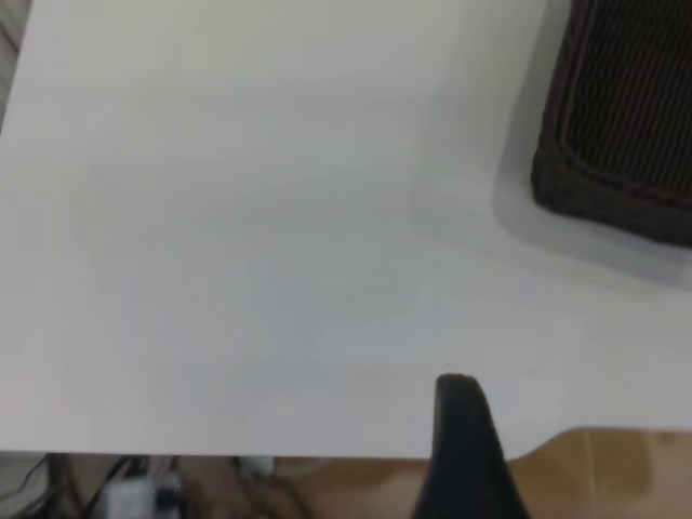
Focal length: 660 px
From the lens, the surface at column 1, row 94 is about 63.2 cm away.
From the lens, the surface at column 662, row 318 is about 49.5 cm away.
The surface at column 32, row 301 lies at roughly 49.6 cm from the camera.
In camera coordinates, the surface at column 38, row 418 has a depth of 47.0 cm.
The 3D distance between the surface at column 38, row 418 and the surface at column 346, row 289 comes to 23.6 cm.
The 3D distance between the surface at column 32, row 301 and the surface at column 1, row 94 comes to 25.1 cm.
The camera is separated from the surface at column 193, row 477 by 114.7 cm.
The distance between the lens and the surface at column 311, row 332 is 48.9 cm.
